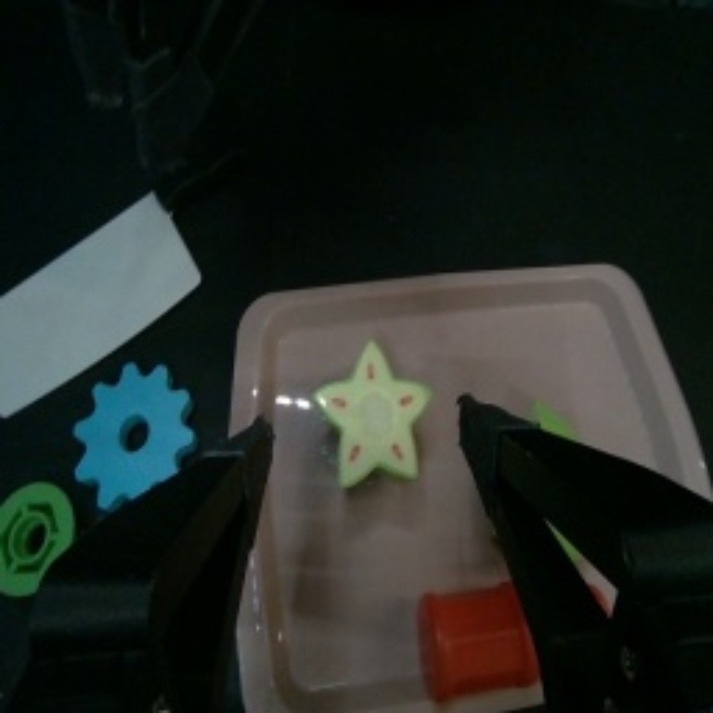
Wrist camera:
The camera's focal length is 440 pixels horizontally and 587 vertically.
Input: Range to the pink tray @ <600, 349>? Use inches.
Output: 9.5 in
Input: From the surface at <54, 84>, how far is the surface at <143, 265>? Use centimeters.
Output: 15.9 cm
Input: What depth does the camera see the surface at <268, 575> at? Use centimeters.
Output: 19.6 cm
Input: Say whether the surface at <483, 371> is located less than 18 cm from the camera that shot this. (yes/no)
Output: no
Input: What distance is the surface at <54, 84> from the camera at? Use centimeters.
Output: 32.0 cm
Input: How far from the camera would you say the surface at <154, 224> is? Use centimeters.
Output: 26.9 cm
